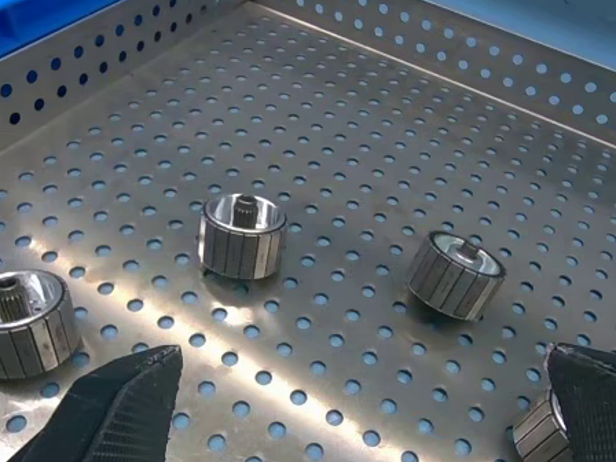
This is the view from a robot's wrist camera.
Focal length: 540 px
Would the claim 'the metal roller at 14,315 sits to the left of the ribbed roller at 454,274 from the camera's view' be a mistake?
No.
Which direction, left or right as seen by the camera, moves the metal roller at 14,315 horizontally farther from the ribbed roller at 454,274?
Left.
